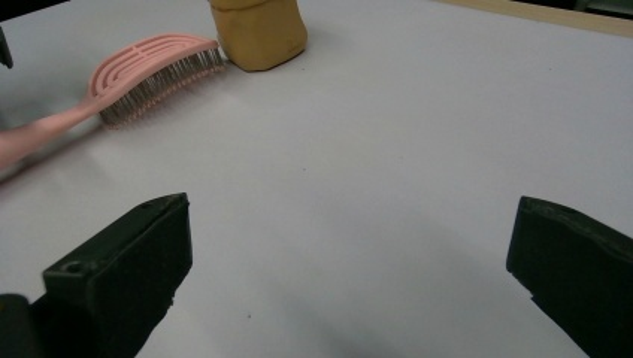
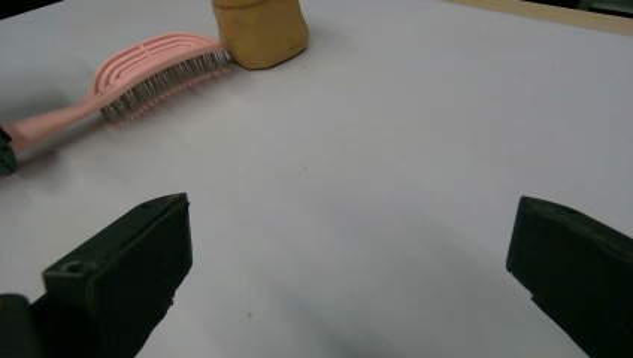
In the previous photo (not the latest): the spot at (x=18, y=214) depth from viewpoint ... 8.6 in
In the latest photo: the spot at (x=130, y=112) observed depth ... 10.9 in
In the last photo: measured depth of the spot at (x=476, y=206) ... 7.1 in
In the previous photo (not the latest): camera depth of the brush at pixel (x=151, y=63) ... 10.5 in
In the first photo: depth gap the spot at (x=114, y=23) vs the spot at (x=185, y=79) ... 5.4 in
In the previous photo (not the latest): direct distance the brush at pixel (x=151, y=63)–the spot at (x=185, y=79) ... 1.4 in
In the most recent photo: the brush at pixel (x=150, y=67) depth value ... 10.4 in
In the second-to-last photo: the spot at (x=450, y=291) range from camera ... 6.0 in
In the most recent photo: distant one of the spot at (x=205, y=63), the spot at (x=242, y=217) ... the spot at (x=205, y=63)
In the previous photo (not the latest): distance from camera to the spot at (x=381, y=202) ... 7.5 in
